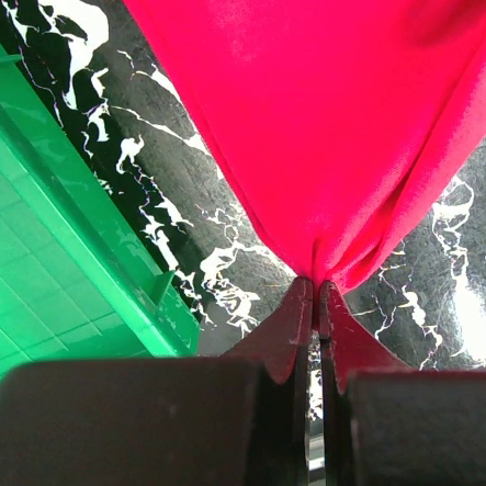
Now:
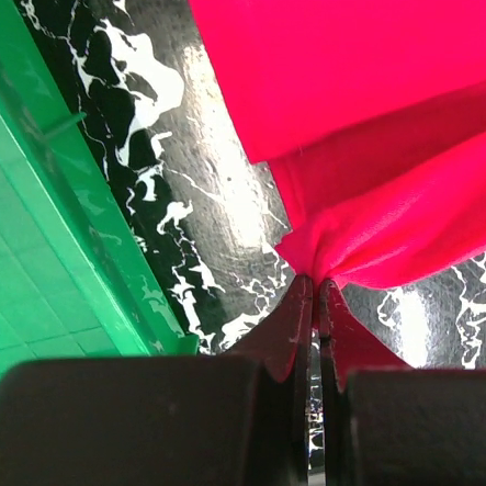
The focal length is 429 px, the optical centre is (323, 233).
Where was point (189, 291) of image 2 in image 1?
[160, 230]
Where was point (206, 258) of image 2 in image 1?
[168, 192]
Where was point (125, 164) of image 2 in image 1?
[74, 107]
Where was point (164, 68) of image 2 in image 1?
[86, 6]
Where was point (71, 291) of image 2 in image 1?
[55, 244]
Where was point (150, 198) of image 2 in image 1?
[104, 138]
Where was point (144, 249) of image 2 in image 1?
[109, 192]
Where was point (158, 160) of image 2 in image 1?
[102, 99]
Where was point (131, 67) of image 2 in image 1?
[57, 10]
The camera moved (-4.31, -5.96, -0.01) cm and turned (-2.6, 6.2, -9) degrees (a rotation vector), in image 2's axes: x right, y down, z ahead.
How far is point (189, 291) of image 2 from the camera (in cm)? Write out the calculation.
In image 1: (160, 230)
Lens distortion: small
With the camera's turn undone = (160, 230) rotated by (2.6, -6.2, 9) degrees = (108, 179)
Shift in y = 179 - 291 = -112 px
Pixels from centre = 179 - 233 = -54 px
Depth = (focal length * move down - pixels from centre * move ahead) / shift = (429 * (-5.96) - (-54) * (-0.01)) / (-112) = (-2556.84 - 0.54) / (-112) = -2557.38 / (-112) = 22.8 cm
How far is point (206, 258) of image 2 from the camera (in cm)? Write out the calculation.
In image 1: (168, 192)
Lens distortion: small
With the camera's turn undone = (168, 192) rotated by (2.6, -6.2, 9) degrees = (123, 141)
Shift in y = 141 - 258 = -117 px
Pixels from centre = 141 - 233 = -92 px
Depth = (focal length * move down - pixels from centre * move ahead) / shift = (429 * (-5.96) - (-92) * (-0.01)) / (-117) = (-2556.84 - 0.92) / (-117) = -2557.76 / (-117) = 21.9 cm
